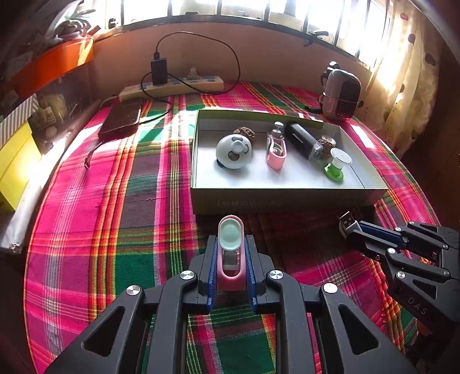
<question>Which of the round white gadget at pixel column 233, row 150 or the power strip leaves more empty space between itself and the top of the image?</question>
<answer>the round white gadget</answer>
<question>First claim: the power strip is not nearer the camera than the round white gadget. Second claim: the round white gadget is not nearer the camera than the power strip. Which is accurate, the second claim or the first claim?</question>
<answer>the first claim</answer>
